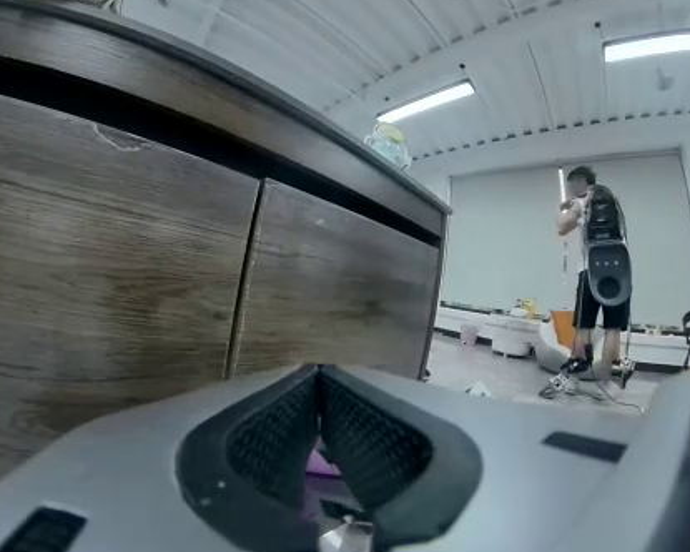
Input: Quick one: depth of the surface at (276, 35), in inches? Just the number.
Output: 69.9
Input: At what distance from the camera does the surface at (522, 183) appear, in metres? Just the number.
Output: 3.146
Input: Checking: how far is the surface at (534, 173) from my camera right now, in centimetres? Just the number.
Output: 303.1
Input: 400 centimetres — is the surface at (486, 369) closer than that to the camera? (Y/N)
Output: Y
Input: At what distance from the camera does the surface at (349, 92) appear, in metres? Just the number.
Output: 2.605
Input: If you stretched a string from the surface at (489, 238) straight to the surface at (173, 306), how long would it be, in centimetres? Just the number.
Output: 401.0
